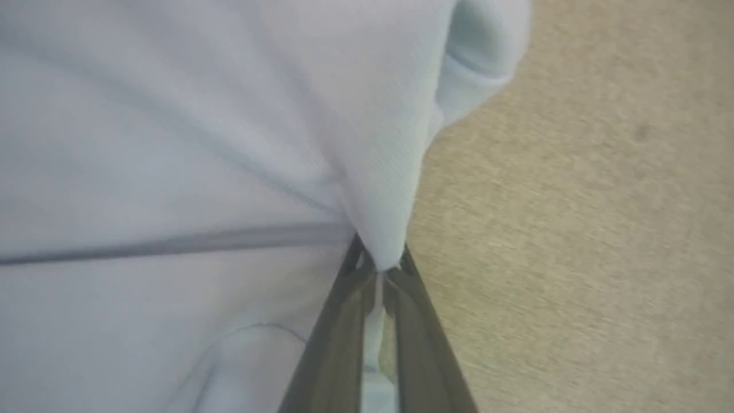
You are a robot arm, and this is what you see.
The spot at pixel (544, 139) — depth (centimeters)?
about 11.4 cm
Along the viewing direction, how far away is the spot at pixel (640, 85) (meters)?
about 0.118 m
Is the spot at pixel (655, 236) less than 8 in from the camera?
yes
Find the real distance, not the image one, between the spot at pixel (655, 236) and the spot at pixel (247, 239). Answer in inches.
about 6.7 in
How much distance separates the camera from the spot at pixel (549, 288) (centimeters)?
about 11.5 cm
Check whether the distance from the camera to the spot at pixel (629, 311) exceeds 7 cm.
yes
